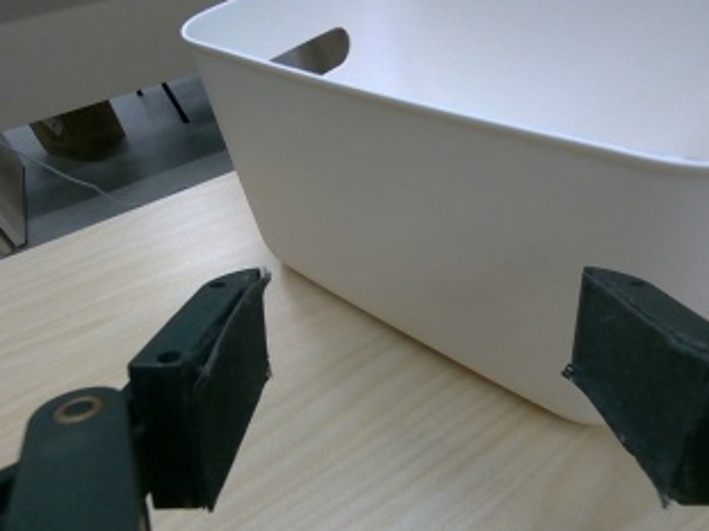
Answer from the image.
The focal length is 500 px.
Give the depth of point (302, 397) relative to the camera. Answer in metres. ~0.258 metres
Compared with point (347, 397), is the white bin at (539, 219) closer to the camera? yes
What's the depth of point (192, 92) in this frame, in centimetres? ~215.5 centimetres
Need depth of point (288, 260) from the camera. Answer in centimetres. ~31.1 centimetres
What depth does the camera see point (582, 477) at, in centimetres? ~20.9 centimetres
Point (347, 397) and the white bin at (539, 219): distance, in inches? ~5.5 inches
